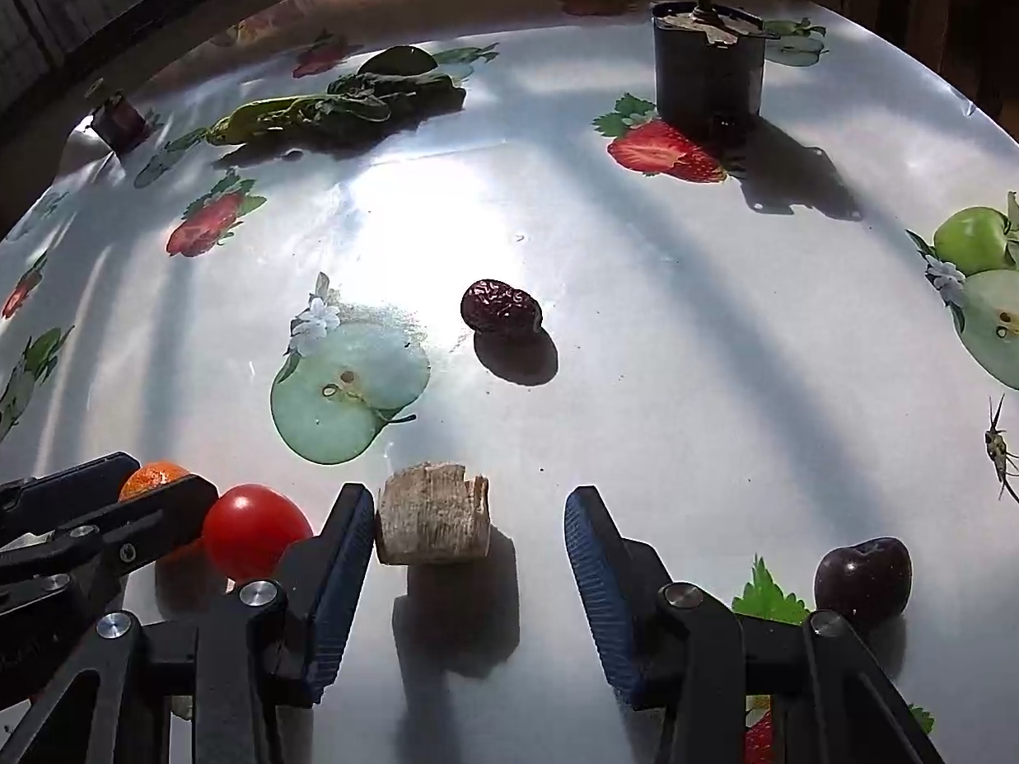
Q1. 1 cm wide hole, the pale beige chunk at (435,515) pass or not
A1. No.

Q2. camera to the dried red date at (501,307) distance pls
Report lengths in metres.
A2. ~0.16 m.

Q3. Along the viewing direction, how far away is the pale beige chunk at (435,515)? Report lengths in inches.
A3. ~4 in.

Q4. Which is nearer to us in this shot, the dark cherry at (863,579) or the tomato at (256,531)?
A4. The dark cherry.

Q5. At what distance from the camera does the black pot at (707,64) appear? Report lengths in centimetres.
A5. ~18 cm.

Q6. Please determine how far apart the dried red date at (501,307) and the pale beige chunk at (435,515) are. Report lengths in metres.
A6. ~0.07 m.

